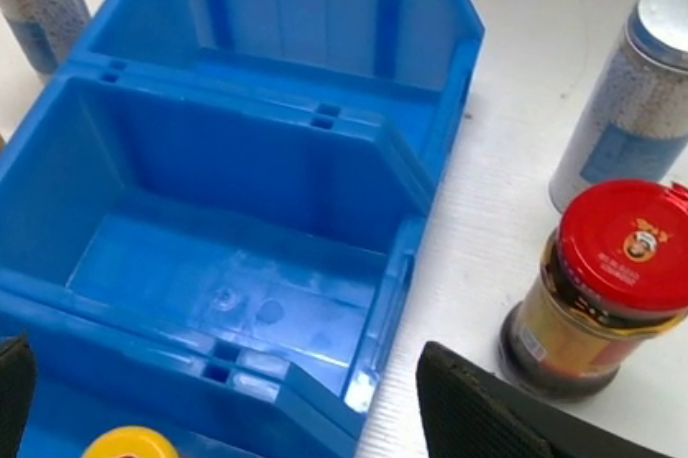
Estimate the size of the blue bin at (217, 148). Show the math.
Actual size ≈ 24.2 cm
Edge pixels: (11, 144), (409, 278)
Size in pixels = √((409 - 11)² + (278 - 144)²) = 420 px
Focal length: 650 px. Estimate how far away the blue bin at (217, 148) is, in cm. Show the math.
Distance from the camera = focal length × actual size / size in pixels = 650 × 24.2 / 420 = 37.5 cm
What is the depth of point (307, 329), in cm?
41.4
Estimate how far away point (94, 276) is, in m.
0.451
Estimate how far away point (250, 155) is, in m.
0.392
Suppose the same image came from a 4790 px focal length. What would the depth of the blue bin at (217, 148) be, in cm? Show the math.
Distance from the camera = focal length × actual size / size in pixels = 4790 × 24.2 / 420 = 276.0 cm
